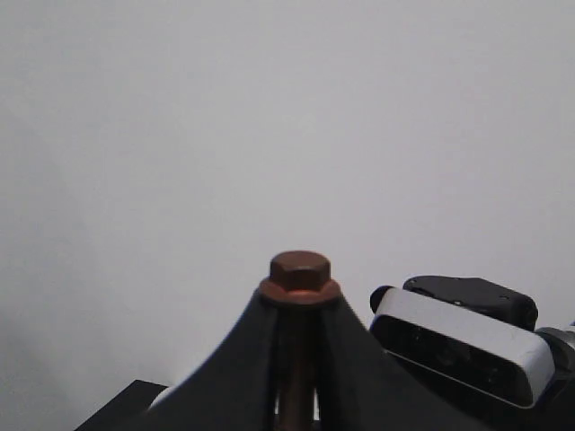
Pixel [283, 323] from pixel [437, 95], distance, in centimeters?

Approx. 61.8 centimeters

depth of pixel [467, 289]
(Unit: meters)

Approx. 0.258 meters

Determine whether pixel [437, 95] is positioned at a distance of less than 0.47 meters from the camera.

No

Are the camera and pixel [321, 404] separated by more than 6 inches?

No

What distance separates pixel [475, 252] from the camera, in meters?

Approx. 0.685 meters

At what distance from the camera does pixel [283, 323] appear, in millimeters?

Approx. 101 millimeters

